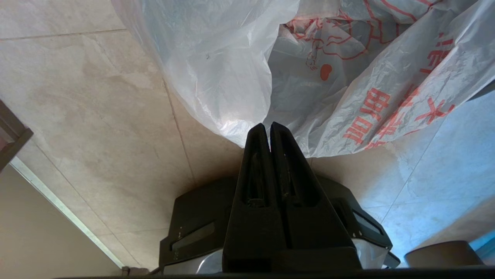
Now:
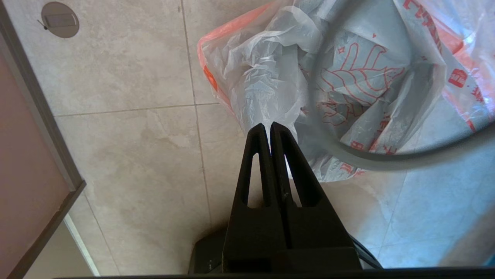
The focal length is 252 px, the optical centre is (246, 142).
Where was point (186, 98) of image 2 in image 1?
hidden
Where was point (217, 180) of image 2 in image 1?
[194, 131]
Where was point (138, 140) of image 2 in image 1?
[81, 78]
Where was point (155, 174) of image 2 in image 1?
[115, 122]
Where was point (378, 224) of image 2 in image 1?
[392, 182]
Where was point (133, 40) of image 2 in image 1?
out of view
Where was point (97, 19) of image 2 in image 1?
out of view
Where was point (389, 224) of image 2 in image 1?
[405, 182]
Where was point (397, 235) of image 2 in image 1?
[413, 194]
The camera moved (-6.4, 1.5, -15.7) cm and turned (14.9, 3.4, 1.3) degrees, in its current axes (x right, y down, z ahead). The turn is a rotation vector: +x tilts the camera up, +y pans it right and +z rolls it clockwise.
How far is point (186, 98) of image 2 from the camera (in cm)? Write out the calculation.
Match in image 1: hidden, so can't triangulate
Depth by eye ≈ 56.4 cm
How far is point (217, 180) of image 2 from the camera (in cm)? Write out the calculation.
Match in image 1: (194, 131)
Lens distortion: small
Without the rotation = (194, 131) rotated by (-14.9, -3.4, -1.3) degrees = (177, 199)
Shift in x = 177 - 217 = -40 px
Pixels from centre = 177 - 246 = -69 px
Depth = (focal length * move right - pixels from centre * move ahead) / shift = (252 * (-6.4) - (-69) * (-15.7)) / (-40) = (-1612.8 - 1083.3) / (-40) = -2696.1 / (-40) = 67.4 cm
